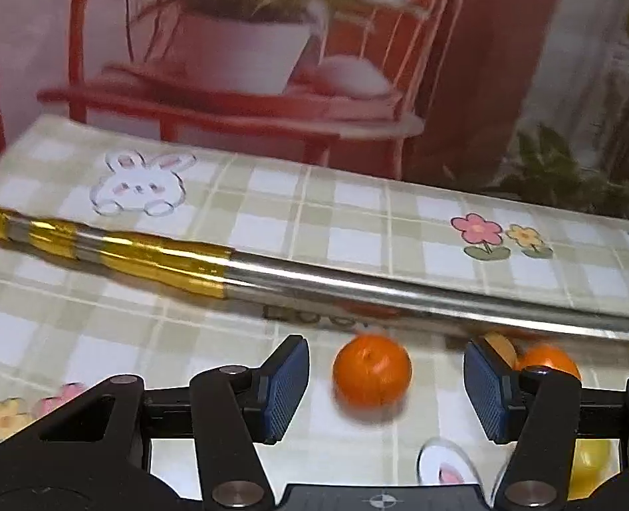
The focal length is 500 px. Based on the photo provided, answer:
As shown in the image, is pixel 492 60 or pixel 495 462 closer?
pixel 495 462

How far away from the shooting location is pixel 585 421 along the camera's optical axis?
84 millimetres

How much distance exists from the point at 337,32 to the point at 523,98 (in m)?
0.236

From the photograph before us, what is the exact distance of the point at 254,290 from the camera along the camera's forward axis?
0.279m

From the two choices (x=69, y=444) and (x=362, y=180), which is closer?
(x=69, y=444)

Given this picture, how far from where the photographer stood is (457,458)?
231mm

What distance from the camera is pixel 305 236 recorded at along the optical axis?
0.342 m

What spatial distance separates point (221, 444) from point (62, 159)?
1.245ft

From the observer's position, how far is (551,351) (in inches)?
9.72

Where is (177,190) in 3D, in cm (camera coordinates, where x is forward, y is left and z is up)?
(36.3, 10.5, 4.8)

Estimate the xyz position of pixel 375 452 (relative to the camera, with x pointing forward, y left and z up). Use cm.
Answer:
(23.1, -2.8, -9.8)

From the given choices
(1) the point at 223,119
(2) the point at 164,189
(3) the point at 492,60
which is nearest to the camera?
(2) the point at 164,189

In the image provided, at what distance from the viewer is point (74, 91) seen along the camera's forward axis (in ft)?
1.752

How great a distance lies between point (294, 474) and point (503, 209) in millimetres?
285

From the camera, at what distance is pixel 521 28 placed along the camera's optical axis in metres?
0.471

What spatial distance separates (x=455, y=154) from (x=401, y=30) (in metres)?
0.181

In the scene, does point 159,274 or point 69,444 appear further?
point 159,274

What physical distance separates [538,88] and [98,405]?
0.575 meters

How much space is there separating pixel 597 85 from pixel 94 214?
560mm

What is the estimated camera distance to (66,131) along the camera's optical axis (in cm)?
41.1

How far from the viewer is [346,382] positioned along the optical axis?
9.28 inches

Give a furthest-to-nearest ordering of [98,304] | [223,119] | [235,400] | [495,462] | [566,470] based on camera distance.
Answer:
[223,119], [98,304], [495,462], [235,400], [566,470]

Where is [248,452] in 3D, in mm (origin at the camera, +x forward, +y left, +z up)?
(74, 11, -31)
